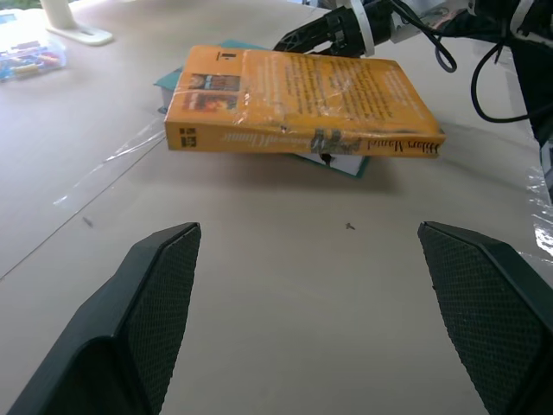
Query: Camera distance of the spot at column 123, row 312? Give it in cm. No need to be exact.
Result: ~6 cm.
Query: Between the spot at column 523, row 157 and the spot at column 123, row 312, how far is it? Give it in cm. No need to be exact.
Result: ~45 cm.
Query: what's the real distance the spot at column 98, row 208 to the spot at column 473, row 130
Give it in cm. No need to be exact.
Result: ~42 cm.
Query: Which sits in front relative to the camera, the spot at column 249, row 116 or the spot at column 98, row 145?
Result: The spot at column 249, row 116.
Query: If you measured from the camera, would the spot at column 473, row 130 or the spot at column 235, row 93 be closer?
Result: The spot at column 235, row 93.
